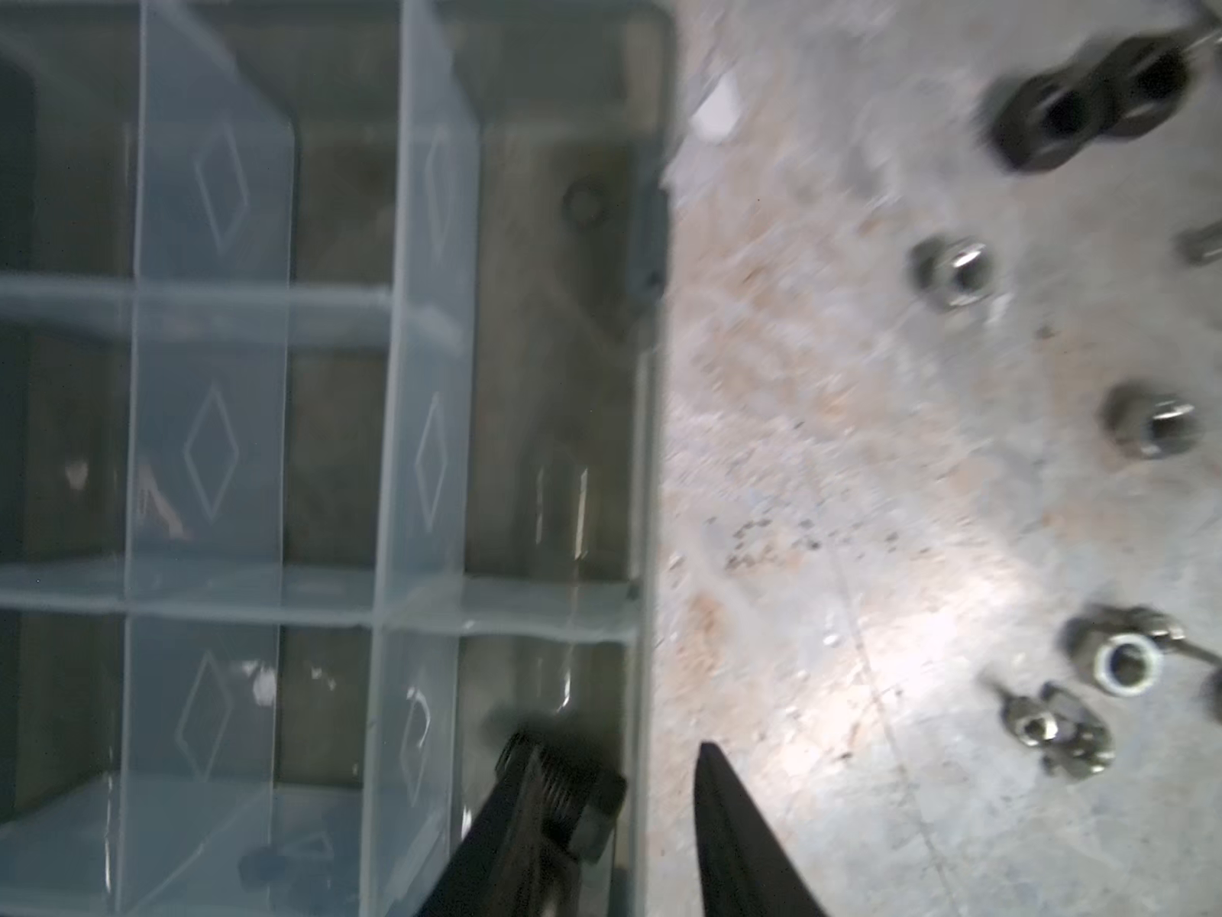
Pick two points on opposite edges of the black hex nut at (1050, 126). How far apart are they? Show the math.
Actual span ≈ 2.5 cm
Edge pixels: (1015, 91), (1076, 152)
Apparent span = √((1076 − 1015)² + (152 − 91)²) = 86 px
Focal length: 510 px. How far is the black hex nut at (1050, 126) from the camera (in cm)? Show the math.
Depth = focal length × actual span / apparent span = 510 × 2.5 / 86 = 14.8 cm
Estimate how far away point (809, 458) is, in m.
0.17
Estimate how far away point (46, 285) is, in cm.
12.8
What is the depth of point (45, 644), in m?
0.16
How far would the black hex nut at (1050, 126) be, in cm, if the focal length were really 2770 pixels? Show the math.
Depth = focal length × actual span / apparent span = 2770 × 2.5 / 86 = 80.5 cm
